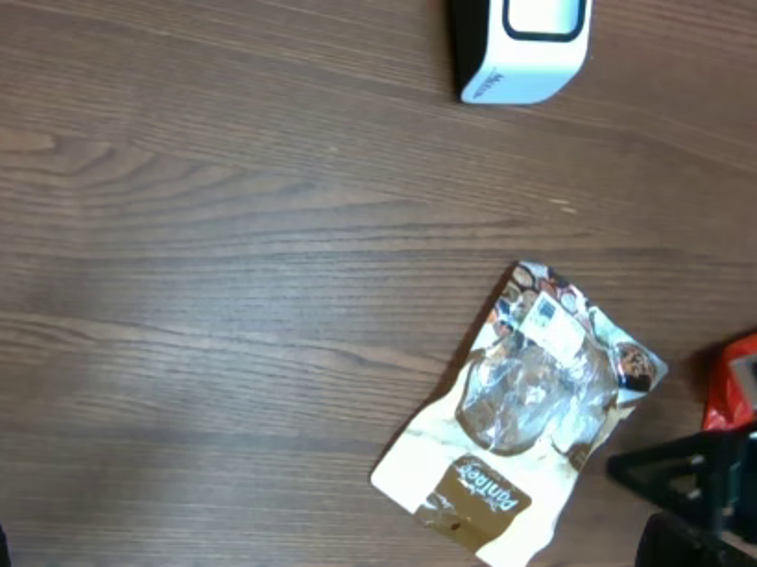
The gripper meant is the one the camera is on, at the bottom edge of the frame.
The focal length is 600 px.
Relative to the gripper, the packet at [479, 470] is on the right.
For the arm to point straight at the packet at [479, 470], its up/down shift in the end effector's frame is 9.4 inches down.
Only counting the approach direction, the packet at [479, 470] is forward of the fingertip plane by 12.4 inches.
